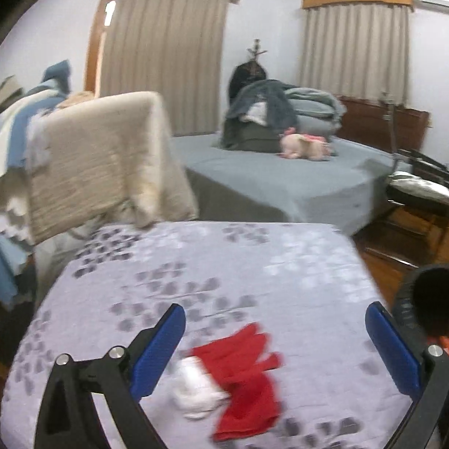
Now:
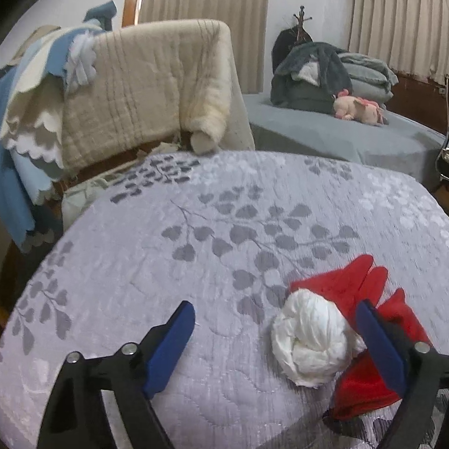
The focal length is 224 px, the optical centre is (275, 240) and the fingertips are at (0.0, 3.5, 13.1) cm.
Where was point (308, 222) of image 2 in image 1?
[216, 294]
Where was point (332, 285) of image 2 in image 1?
[214, 353]
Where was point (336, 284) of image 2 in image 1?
[218, 352]
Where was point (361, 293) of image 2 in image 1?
[237, 359]
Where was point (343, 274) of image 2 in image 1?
[227, 343]
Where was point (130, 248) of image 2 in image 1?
[91, 321]
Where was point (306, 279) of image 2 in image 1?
[201, 346]
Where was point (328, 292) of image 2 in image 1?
[209, 359]
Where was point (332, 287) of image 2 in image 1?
[213, 355]
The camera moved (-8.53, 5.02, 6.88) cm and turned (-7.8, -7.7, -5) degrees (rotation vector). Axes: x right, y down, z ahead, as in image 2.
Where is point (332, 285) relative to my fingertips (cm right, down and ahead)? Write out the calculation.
In image 1: (214, 353)
Lens distortion: too large to triangulate
Depth: about 16.6 cm
Right of the camera: about 4.4 cm
Down from the camera: about 3.5 cm
From the fingertips = (right, down, depth) - fingertips = (4.4, 3.5, 16.6) - (0.0, 3.5, 13.1) = (4.4, 0.0, 3.5) cm
If I closed now, would that point be between the fingertips? no
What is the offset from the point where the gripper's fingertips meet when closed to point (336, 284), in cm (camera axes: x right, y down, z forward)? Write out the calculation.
In image 1: (218, 352)
Lens distortion: too large to triangulate
Depth: about 16.7 cm
Right of the camera: about 4.8 cm
Down from the camera: about 3.4 cm
From the fingertips = (right, down, depth) - fingertips = (4.8, 3.4, 16.7) - (0.0, 3.5, 13.1) = (4.8, -0.1, 3.6) cm
If I closed now, would that point be between the fingertips? no
